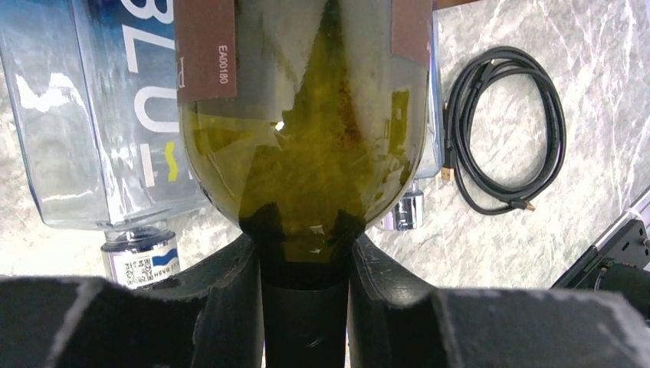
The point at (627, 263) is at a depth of 42.7 centimeters.
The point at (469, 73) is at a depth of 30.9 centimeters.
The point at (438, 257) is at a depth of 32.8 centimeters.
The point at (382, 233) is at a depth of 30.2 centimeters.
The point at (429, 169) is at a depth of 20.6 centimeters.
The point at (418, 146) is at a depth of 9.7 centimeters.
